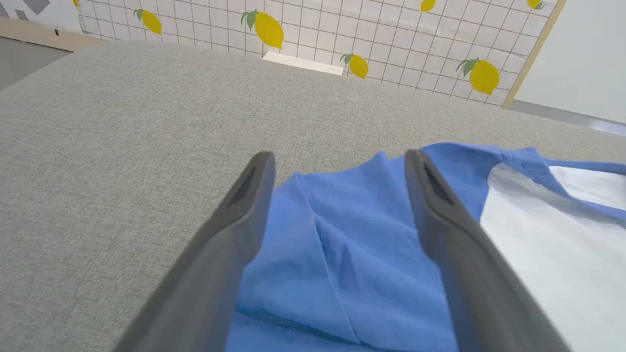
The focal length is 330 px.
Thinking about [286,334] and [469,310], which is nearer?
[469,310]

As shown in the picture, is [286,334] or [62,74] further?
[62,74]

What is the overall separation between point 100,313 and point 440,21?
32.89 inches

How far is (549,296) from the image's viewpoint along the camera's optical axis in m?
0.19

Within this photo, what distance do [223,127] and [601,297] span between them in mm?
284

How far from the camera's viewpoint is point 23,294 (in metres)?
0.17

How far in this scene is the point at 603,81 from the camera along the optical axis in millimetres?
931

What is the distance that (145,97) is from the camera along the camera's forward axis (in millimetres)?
296

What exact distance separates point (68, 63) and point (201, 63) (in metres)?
0.14

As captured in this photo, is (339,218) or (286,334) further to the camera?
(339,218)

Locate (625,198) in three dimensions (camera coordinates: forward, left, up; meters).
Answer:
(0.247, -0.249, -0.019)

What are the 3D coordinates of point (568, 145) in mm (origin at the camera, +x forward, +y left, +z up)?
(331, -271, 32)

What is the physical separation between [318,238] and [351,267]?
0.077 ft

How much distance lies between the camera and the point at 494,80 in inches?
32.37

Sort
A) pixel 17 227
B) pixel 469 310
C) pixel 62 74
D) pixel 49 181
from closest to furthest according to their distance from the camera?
pixel 469 310
pixel 17 227
pixel 49 181
pixel 62 74

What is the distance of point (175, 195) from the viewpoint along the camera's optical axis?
0.22 meters

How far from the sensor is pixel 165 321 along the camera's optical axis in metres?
0.06

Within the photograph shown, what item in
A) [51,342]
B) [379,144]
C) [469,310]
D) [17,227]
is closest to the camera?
[469,310]

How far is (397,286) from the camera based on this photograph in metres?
0.17

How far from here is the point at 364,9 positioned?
2.491 ft

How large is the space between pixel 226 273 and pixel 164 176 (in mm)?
176

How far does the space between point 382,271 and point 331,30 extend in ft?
2.49

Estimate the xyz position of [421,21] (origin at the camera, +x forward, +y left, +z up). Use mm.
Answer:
(753, -266, 378)
